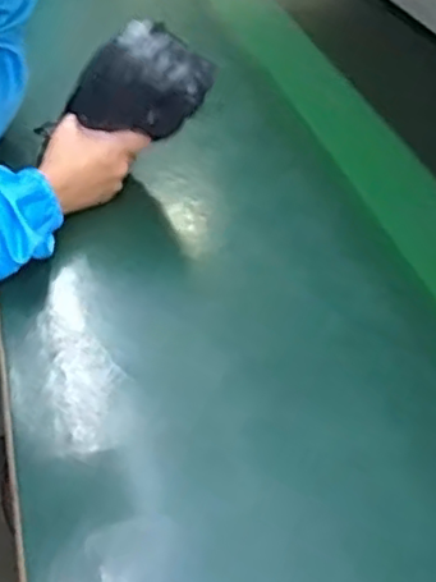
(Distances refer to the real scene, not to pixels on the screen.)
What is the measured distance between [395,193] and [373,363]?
0.276 m

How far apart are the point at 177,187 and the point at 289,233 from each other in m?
0.134

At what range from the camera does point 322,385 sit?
66.2 cm

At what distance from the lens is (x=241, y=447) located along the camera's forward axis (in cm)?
61.2

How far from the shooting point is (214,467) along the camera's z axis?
597 millimetres

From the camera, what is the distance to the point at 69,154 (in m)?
0.752

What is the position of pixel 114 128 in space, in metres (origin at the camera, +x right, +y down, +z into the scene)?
(-0.104, -0.163, 0.769)

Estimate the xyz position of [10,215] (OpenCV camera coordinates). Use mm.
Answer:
(-184, -67, 679)

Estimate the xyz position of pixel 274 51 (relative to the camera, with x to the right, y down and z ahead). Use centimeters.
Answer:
(8.1, -34.4, 111.3)

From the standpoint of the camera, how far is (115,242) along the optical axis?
792 millimetres

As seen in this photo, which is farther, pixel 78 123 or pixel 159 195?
pixel 159 195

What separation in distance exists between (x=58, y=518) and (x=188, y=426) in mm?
125

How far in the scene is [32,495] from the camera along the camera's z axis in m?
0.558

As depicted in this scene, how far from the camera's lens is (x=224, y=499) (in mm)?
579

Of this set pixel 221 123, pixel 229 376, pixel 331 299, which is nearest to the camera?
pixel 229 376

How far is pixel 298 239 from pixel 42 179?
0.277 metres

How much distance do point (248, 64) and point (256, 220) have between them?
1.031ft

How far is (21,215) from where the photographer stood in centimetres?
68.5

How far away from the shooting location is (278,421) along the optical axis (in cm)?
63.1

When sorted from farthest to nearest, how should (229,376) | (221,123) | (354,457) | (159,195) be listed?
(221,123) → (159,195) → (229,376) → (354,457)

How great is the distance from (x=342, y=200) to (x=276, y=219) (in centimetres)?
7.9

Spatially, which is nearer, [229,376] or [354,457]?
[354,457]

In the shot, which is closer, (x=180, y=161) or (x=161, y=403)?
(x=161, y=403)
